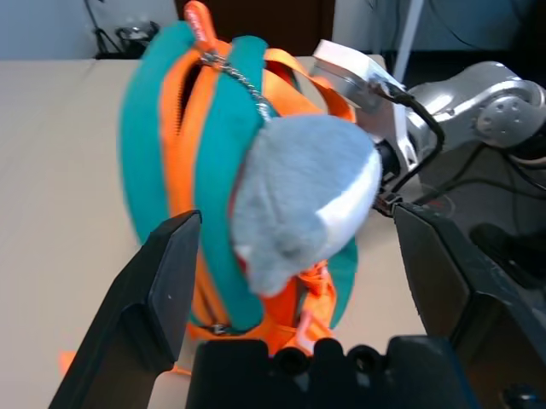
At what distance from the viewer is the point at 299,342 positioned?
0.838 ft

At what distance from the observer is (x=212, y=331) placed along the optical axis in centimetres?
23.1

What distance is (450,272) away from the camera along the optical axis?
0.281 ft

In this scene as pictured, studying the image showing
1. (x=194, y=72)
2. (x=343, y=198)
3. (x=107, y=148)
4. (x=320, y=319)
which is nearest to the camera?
(x=343, y=198)

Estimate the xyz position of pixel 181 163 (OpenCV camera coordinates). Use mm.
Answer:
(-48, -23, 176)

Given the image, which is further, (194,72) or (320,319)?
(320,319)

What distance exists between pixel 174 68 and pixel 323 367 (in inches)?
7.13

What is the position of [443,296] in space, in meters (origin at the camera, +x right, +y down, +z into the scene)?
(0.044, 0.024, 0.088)

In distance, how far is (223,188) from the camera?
0.174 m

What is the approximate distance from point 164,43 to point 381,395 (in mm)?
219

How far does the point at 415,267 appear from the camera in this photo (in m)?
0.105

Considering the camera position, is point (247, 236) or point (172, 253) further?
point (247, 236)

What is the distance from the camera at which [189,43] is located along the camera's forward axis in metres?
0.208

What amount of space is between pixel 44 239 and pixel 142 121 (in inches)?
12.87

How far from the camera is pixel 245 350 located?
66 millimetres

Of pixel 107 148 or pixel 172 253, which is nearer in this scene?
pixel 172 253

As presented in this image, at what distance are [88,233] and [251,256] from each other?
13.44 inches

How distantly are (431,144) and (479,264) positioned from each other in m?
0.222

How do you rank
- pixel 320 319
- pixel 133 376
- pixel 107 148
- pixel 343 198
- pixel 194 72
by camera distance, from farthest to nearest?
pixel 107 148, pixel 320 319, pixel 194 72, pixel 343 198, pixel 133 376

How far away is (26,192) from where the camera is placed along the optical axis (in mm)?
465

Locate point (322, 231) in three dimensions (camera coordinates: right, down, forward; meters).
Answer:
(0.020, 0.010, 0.142)

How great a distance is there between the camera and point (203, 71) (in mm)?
195

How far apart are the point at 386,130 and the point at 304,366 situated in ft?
0.744
